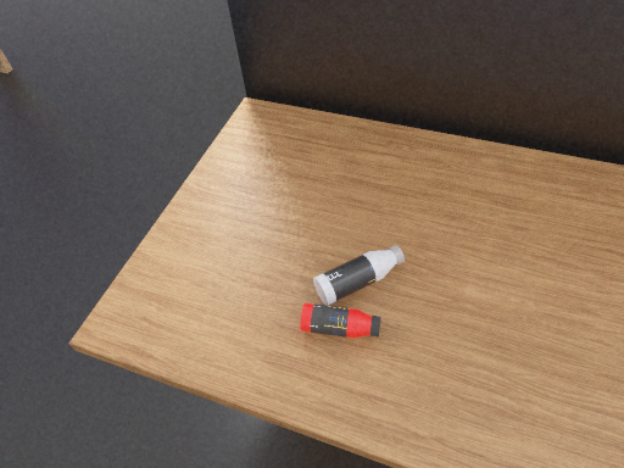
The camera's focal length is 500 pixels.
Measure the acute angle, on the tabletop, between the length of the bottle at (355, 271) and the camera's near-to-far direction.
About 68°

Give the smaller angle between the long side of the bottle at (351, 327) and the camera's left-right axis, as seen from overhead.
About 10°

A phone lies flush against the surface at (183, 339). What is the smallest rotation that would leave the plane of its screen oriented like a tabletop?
About 0°

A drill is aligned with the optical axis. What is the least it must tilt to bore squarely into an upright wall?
About 51°

